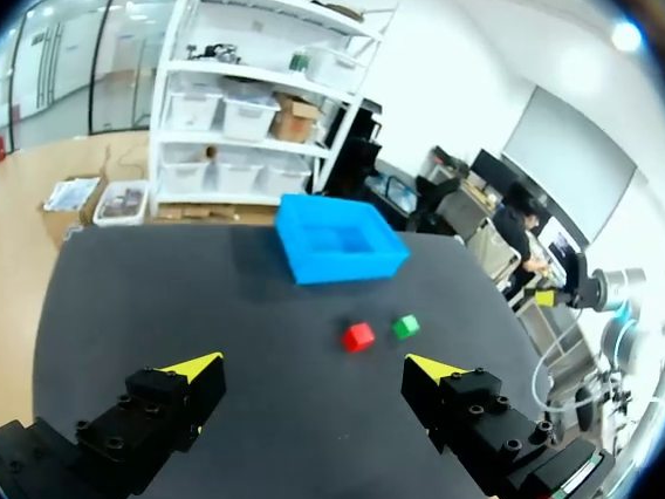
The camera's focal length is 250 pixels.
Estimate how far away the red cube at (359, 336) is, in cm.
36.7
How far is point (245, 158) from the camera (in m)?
1.44
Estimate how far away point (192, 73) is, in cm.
112.1
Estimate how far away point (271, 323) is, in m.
0.34
